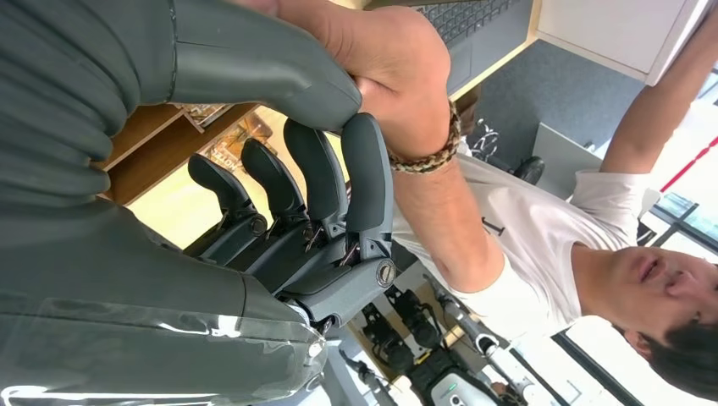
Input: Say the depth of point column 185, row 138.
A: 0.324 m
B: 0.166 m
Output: A
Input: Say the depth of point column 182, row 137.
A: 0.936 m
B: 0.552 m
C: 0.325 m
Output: C
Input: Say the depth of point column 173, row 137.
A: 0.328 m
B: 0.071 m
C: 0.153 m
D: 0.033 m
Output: A
